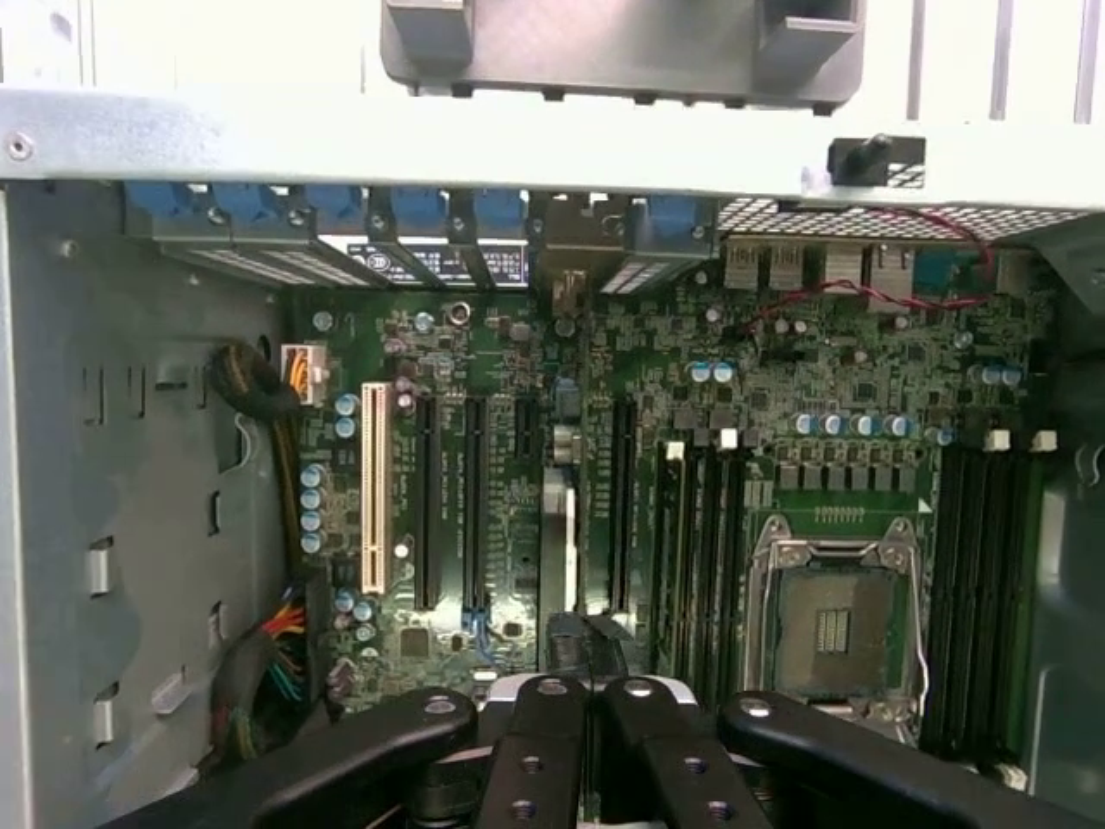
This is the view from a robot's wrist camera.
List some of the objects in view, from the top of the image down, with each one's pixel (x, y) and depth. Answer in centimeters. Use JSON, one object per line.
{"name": "gray plastic part", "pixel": [734, 52], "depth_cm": 29.1}
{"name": "gray plastic part", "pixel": [1074, 249], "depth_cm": 22.4}
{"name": "black cable bundle", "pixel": [239, 373], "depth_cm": 21.8}
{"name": "green computer motherboard", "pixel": [820, 498], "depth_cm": 29.2}
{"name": "gray plastic part", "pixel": [1064, 707], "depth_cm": 28.5}
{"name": "black cable bundle", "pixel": [239, 734], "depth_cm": 22.2}

